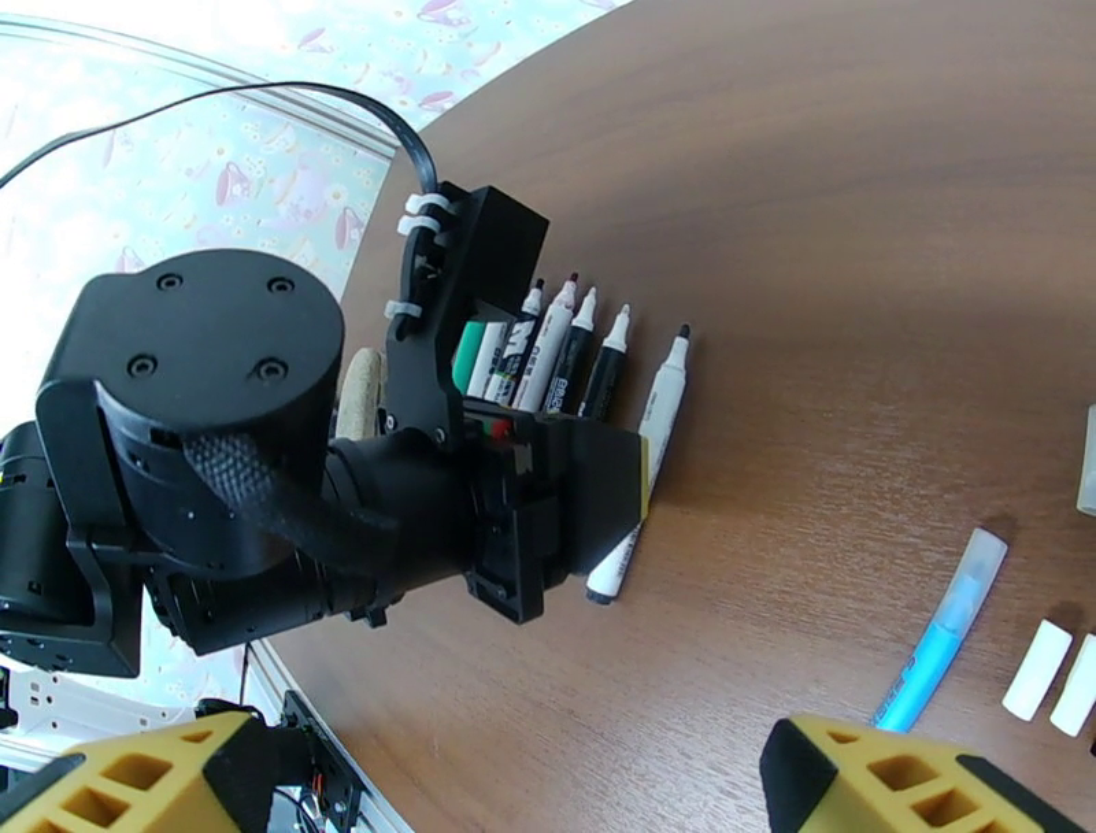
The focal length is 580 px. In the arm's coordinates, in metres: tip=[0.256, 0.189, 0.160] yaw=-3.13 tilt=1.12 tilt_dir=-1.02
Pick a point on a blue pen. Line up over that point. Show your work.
Blue pen: pixel (907, 698)
Where the gripper would land: (827, 693)
Error right in the image: about 0.036 m
Error up in the image: about -0.005 m
Image right, in the arm's axes = (cos(yaw), sin(yaw)) = (cos(-3.13), sin(-3.13)) = (-1.000, -0.012)
Image up, in the arm's axes = (-sin(yaw), cos(yaw)) = (0.012, -1.000)
Move = error right * image right + error up * image up = 0.036 * (-1.000, -0.012) + (-0.005) * (0.012, -1.000) = (-0.036, 0.005) m
Target = tip + move = (0.256, 0.189) + (-0.036, 0.005) = (0.220, 0.194) m
Distance to move = sqrt((-0.036)^2 + 0.005^2) = 0.036 m
Lined up to begin with (within 0.02 m)? 0.036 >= 0.02, so no
